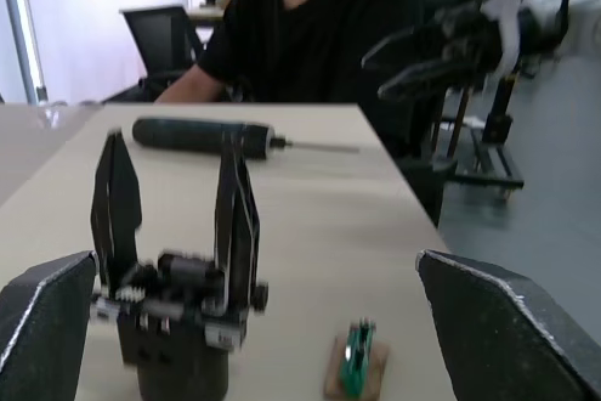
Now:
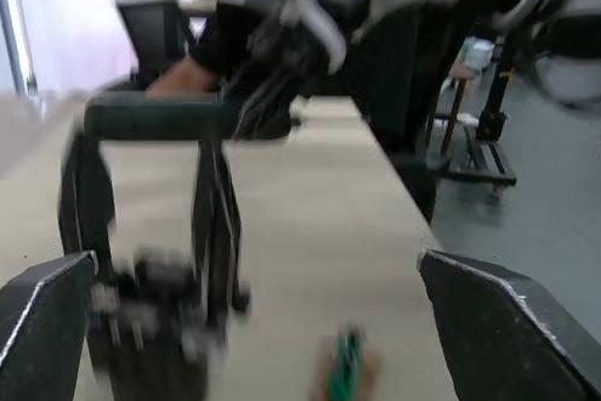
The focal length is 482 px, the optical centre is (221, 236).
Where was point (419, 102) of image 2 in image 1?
[425, 108]
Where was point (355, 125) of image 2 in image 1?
[362, 131]
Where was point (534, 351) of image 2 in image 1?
on the gripper
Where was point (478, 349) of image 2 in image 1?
on the gripper
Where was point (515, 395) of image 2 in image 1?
on the gripper
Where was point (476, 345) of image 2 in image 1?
on the gripper
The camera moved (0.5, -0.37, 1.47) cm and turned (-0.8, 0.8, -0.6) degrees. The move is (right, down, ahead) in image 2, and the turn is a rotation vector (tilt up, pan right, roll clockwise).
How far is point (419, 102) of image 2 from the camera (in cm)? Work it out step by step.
Same point in image 1: (425, 108)
Lens distortion: small
With the camera's turn undone = (425, 108) rotated by (0.8, -0.8, 0.6) degrees = (419, 104)
Disparity in y = 104 − 102 = 2 px, too small to triangulate
Estimated depth ≈ 92.5 cm
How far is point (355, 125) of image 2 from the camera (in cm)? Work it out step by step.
Same point in image 1: (362, 131)
Lens distortion: small
With the camera's turn undone = (362, 131) rotated by (0.8, -0.8, 0.6) degrees = (356, 126)
Disparity in x = 356 − 355 = 1 px, too small to triangulate
Estimated depth ≈ 61.4 cm
